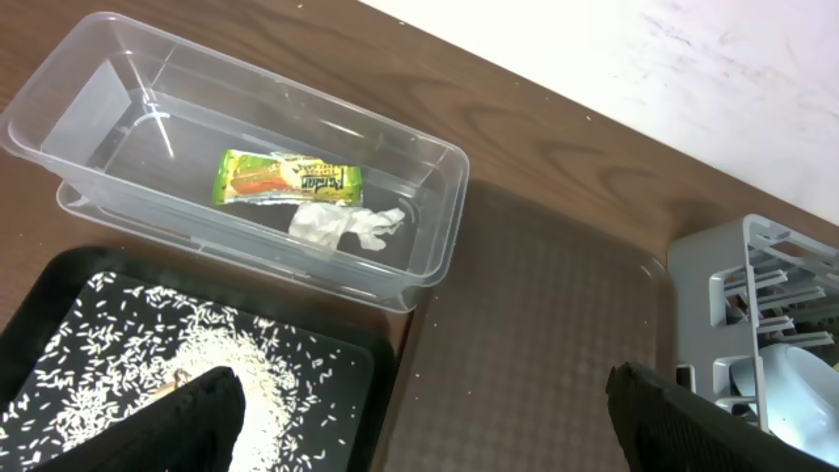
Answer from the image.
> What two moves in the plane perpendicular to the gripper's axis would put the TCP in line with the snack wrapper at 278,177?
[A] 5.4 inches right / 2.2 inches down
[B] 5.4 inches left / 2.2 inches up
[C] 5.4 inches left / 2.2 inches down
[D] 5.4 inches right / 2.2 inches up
C
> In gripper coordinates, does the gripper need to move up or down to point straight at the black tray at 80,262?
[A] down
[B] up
A
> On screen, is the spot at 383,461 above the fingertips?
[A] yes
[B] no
B
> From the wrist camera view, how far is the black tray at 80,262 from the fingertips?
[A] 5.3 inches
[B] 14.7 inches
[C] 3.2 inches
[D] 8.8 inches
B
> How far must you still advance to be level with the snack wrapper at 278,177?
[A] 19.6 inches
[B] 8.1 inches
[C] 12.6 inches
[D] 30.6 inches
C
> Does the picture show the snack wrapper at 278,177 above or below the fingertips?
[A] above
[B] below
A
